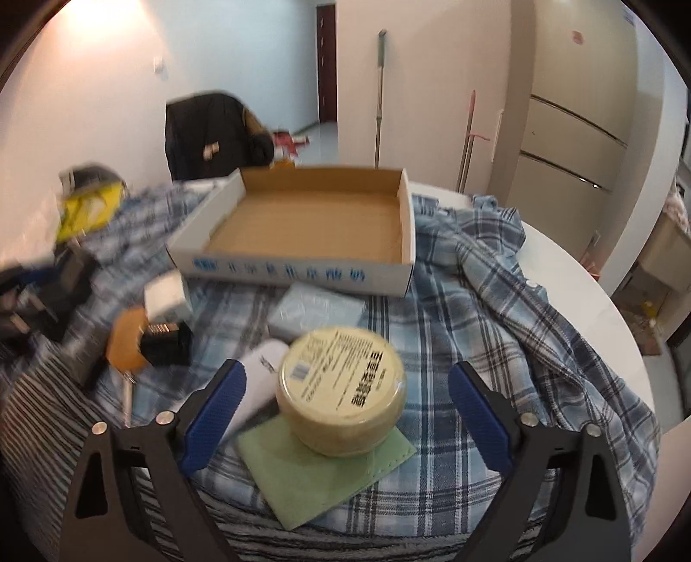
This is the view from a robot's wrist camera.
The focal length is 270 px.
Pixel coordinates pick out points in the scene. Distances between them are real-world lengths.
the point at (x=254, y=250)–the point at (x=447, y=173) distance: 146.7 cm
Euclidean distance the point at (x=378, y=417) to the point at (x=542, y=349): 15.5 cm
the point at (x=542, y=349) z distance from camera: 16.8 cm
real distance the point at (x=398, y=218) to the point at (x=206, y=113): 138.7 cm
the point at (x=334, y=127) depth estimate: 361.4 cm
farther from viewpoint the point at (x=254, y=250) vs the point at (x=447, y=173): the point at (x=447, y=173)
